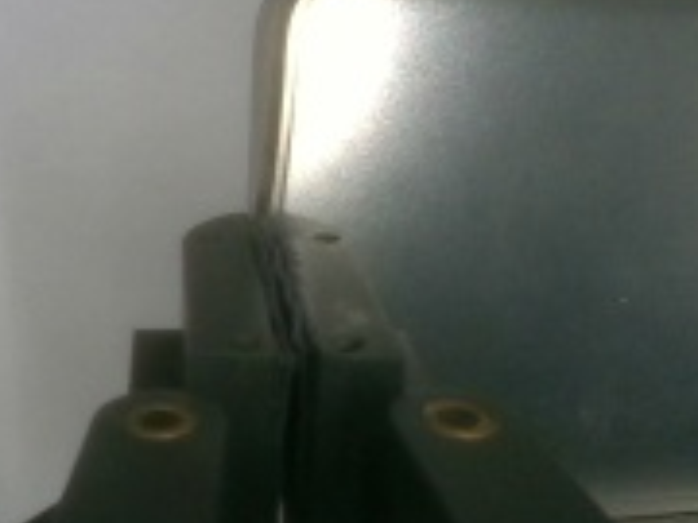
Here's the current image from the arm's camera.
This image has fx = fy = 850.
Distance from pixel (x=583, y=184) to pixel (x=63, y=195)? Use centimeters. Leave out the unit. 11.8
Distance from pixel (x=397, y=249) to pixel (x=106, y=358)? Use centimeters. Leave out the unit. 8.3
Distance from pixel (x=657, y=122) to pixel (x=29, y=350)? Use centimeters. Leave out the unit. 13.4
